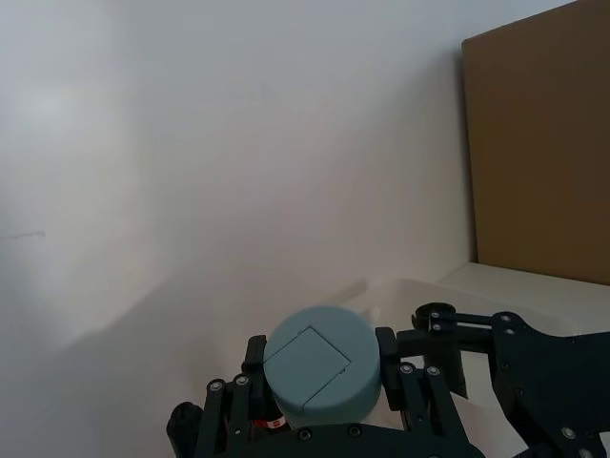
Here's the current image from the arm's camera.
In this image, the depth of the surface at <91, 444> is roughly 45.2 cm.
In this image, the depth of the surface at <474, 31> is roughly 87.5 cm.
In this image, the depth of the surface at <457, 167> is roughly 87.8 cm.
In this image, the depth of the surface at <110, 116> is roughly 44.3 cm.
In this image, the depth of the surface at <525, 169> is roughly 78.2 cm.
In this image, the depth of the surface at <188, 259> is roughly 51.2 cm.
